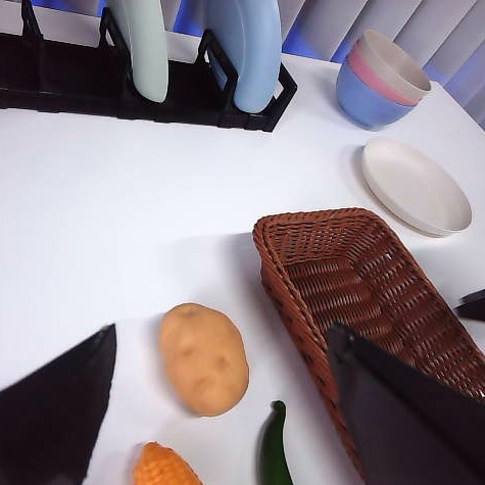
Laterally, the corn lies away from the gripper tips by 0.039 m left.
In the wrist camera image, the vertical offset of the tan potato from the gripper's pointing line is 0.117 m down.
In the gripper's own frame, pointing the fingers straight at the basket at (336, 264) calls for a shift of 0.131 m right and 0.136 m down.
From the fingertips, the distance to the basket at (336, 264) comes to 0.424 m.
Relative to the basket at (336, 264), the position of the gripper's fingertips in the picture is lower.
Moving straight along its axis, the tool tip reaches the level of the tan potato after 0.183 m.
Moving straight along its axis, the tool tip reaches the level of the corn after 0.113 m.
